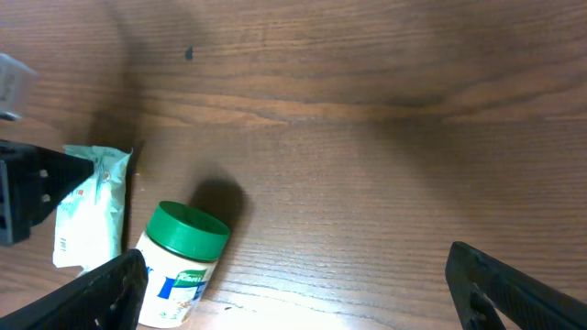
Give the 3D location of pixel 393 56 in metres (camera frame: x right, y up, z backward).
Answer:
(0.096, 0.101, -0.278)

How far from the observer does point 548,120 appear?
9.52 inches

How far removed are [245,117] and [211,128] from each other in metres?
0.038

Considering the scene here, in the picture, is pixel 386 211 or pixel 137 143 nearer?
pixel 386 211

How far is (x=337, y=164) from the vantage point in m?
0.273

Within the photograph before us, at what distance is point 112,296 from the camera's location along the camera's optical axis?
7.8 cm

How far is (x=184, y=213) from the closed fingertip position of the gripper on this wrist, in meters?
0.181

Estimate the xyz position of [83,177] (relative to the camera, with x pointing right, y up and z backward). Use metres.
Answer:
(-0.196, -0.013, -0.279)

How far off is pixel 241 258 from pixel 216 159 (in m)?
0.099

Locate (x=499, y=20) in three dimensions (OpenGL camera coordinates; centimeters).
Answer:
(18.6, 12.8, -26.3)

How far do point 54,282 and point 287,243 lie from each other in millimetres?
260

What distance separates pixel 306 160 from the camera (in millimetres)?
279

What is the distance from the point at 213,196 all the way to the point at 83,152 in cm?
13.9

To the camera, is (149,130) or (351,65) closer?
(351,65)

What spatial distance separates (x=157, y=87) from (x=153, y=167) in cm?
8.9

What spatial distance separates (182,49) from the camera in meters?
0.329

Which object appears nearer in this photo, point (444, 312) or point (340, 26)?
point (444, 312)

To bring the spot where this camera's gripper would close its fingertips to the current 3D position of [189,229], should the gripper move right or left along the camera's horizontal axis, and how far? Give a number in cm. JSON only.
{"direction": "left", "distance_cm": 7.7}

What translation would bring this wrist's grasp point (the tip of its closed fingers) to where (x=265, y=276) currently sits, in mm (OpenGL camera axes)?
(-23, -68, -175)

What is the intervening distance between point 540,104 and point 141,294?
310 millimetres

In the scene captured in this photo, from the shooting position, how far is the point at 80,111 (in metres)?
0.345

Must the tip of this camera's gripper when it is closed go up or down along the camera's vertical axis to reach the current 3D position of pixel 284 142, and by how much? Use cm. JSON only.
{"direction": "up", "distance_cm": 5.5}

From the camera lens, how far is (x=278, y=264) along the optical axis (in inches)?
10.60

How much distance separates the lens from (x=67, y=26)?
0.373m

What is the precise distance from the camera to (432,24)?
0.275m

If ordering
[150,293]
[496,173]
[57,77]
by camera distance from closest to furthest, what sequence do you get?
[150,293] < [496,173] < [57,77]

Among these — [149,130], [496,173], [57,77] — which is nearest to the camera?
[496,173]
